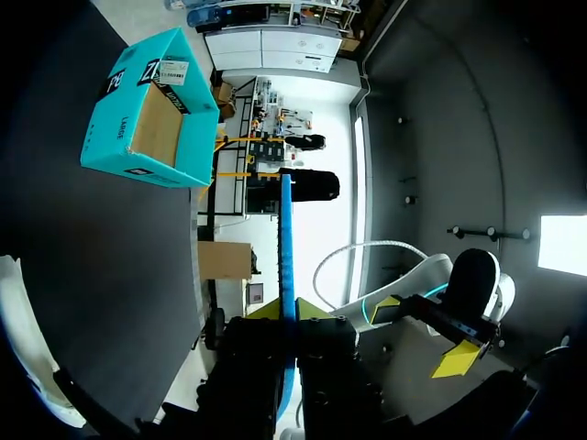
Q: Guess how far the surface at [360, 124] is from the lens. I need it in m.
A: ~2.796 m
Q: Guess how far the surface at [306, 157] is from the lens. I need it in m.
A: ~3.140 m
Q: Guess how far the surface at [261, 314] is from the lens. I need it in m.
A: ~0.094 m
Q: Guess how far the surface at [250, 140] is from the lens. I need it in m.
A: ~2.387 m
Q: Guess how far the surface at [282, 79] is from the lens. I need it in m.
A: ~2.521 m
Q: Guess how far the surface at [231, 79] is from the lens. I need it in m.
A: ~2.451 m
